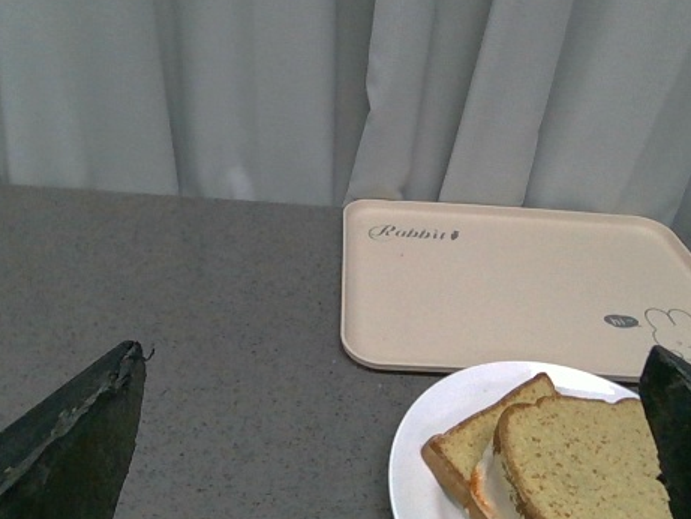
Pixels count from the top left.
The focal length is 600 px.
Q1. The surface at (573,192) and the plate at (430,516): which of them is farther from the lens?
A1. surface at (573,192)

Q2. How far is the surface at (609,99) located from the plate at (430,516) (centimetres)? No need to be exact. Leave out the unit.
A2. 47

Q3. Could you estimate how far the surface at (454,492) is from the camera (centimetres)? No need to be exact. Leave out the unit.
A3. 37

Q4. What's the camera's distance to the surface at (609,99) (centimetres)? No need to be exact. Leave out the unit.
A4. 62

